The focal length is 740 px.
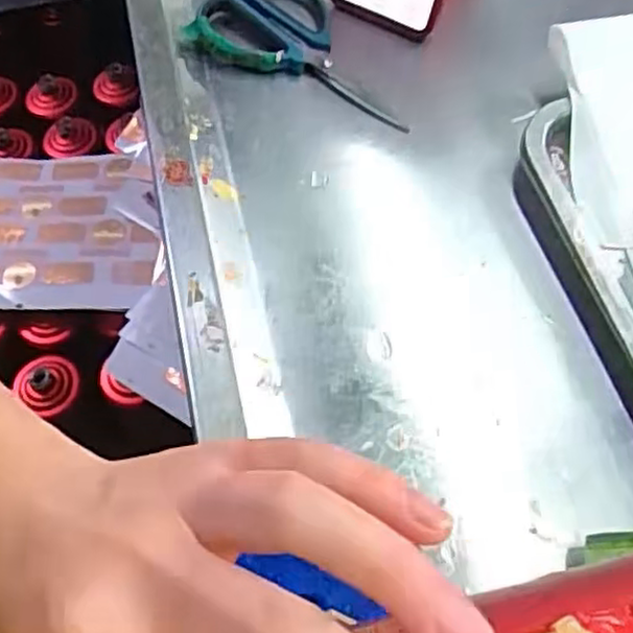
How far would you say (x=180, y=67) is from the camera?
0.47 meters

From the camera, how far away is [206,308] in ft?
1.22

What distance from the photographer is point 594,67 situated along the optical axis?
462 mm

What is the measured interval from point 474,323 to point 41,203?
0.69m

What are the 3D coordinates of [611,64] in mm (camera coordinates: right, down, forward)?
(183, -158, 464)

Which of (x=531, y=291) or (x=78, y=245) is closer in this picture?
(x=531, y=291)

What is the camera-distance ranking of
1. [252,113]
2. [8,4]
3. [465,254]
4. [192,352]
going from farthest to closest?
[8,4]
[252,113]
[465,254]
[192,352]

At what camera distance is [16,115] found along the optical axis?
41.12 inches

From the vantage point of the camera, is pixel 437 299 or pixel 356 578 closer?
pixel 356 578

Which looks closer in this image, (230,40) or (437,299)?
(437,299)

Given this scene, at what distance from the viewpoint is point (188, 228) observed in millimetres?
399

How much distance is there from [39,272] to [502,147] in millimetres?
593

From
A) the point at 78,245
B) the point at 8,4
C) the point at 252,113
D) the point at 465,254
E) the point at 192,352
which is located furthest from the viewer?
the point at 8,4

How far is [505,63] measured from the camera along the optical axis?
49.8cm

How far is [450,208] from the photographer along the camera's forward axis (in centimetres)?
42.2

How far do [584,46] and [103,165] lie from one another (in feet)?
2.11

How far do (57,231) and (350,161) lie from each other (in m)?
0.56

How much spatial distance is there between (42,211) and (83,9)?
426 mm

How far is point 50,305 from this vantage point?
82.8 cm

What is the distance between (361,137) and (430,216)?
0.07 metres

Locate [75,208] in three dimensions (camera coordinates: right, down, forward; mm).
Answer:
(-305, -137, 903)

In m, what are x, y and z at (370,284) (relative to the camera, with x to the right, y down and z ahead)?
(0.028, -0.017, 0.390)

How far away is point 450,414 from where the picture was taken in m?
0.36
